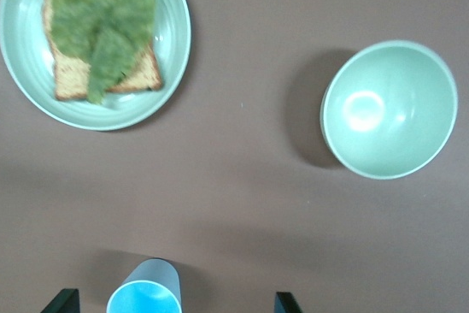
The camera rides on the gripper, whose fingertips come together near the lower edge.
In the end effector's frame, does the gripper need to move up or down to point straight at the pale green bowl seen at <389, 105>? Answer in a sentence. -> In the gripper's own frame, pointing straight at the pale green bowl seen at <389, 105> requires the gripper to move up.
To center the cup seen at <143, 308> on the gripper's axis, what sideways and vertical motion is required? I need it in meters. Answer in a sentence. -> In the gripper's frame, pointing the fingers straight at the cup seen at <143, 308> calls for a shift of 0.056 meters left and 0.105 meters down.
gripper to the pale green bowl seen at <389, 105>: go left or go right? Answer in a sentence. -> Relative to my fingers, the pale green bowl seen at <389, 105> is on my right.
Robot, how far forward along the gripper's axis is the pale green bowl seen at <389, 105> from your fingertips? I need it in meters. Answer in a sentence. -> Along where the gripper points, the separation between its tips and the pale green bowl seen at <389, 105> is 0.218 meters.
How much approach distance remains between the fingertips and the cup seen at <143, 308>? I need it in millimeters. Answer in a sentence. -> Moving straight along its axis, the tool tip reaches the level of the cup seen at <143, 308> after 221 millimeters.
